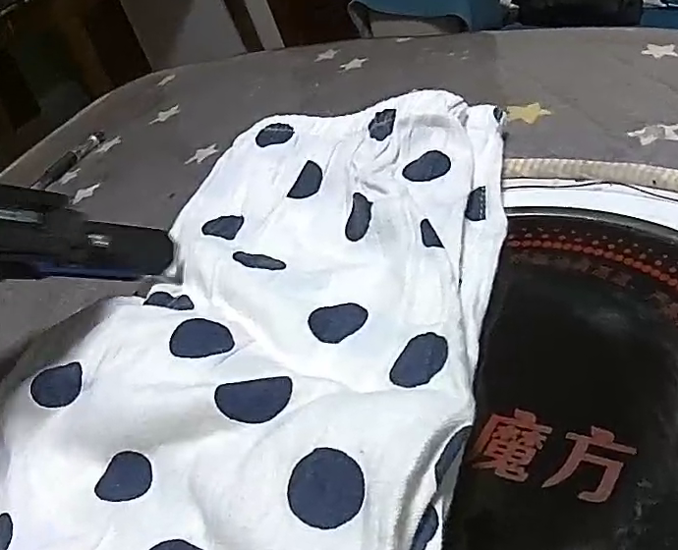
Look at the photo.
- the depth at the spot at pixel (x=471, y=293)?
- 8.4 in
- Find the depth of the round black hotplate seen at (x=675, y=453).
- 7.0 in
- Checking: how far is the spot at pixel (x=218, y=21) from my camera right now?
- 117.9 in
- Compute the depth of the spot at pixel (x=131, y=513) in camera coordinates.
- 7.1 in
- Which of these two is further from the camera: the spot at pixel (x=75, y=413), the spot at pixel (x=235, y=90)?
- the spot at pixel (x=235, y=90)
